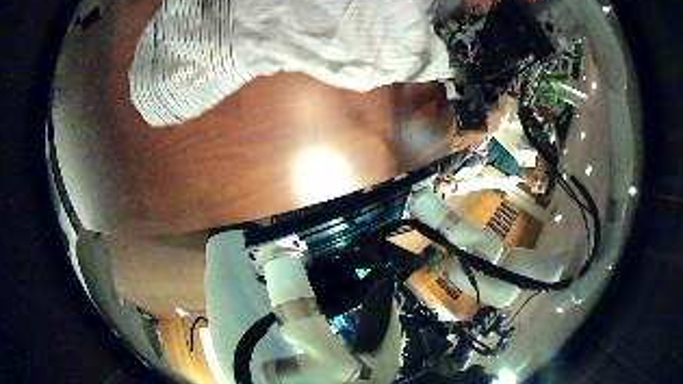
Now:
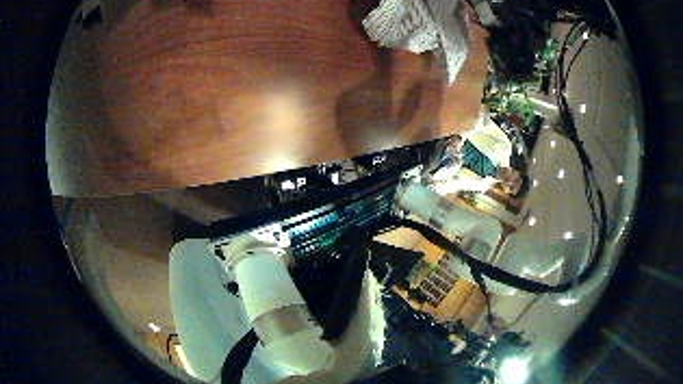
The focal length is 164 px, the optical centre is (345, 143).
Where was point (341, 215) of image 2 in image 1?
[355, 224]
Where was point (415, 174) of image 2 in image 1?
[428, 184]
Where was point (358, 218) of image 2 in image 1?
[371, 224]
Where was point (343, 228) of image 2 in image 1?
[357, 233]
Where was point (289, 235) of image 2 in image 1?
[307, 241]
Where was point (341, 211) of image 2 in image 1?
[355, 220]
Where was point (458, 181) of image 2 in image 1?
[482, 179]
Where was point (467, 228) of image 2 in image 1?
[470, 243]
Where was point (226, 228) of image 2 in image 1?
[257, 237]
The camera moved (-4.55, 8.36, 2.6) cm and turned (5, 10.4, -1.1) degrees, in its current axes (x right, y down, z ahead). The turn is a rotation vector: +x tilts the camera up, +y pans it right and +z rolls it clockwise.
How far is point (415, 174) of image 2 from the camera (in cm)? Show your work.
Match in image 1: (428, 184)
Lens distortion: too large to triangulate
Estimated depth ≈ 50.3 cm
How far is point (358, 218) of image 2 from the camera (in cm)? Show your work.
Match in image 1: (371, 224)
Lens distortion: too large to triangulate
Estimated depth ≈ 40.2 cm
